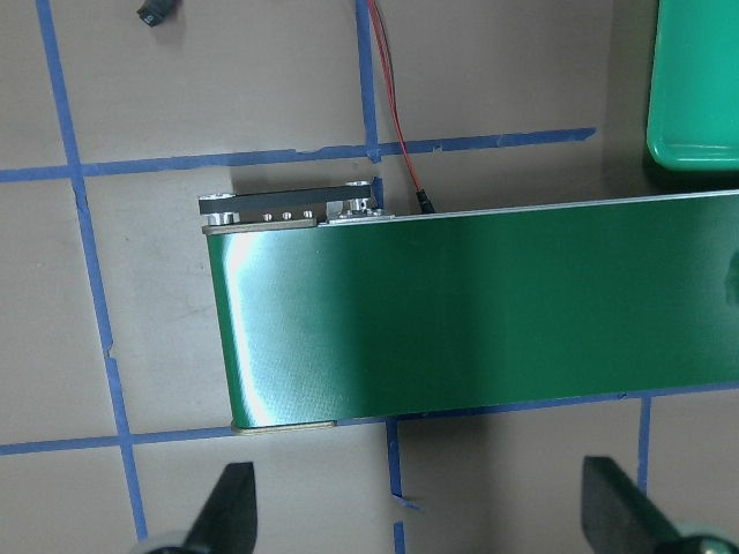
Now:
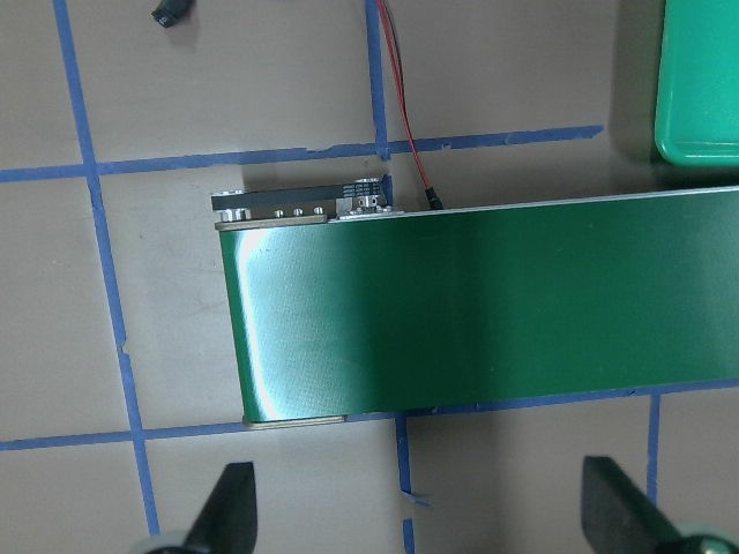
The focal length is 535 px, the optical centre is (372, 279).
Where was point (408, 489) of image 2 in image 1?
[398, 493]
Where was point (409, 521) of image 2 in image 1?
[399, 524]
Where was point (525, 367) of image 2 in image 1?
[517, 372]
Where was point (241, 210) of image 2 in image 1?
[229, 214]
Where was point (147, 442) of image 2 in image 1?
[134, 447]
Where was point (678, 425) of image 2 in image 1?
[669, 427]
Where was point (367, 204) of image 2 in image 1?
[357, 208]
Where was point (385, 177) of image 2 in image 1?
[375, 179]
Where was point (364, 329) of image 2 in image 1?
[354, 334]
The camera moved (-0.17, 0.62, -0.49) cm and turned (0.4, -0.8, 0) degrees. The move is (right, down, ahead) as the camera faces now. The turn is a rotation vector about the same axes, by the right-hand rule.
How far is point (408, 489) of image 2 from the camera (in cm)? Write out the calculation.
Same point in image 1: (398, 493)
Lens distortion: small
Corrected for the turn = (398, 493) rotated by (-0.4, 0.8, 0) degrees = (406, 498)
Parallax in y = 498 - 489 = 9 px, too small to triangulate
Depth by eye: about 50.8 cm
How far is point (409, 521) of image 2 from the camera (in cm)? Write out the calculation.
Same point in image 1: (399, 524)
Lens distortion: small
Corrected for the turn = (399, 524) rotated by (-0.4, 0.8, 0) degrees = (407, 529)
Parallax in y = 529 - 521 = 8 px, too small to triangulate
Depth by eye: about 51.6 cm
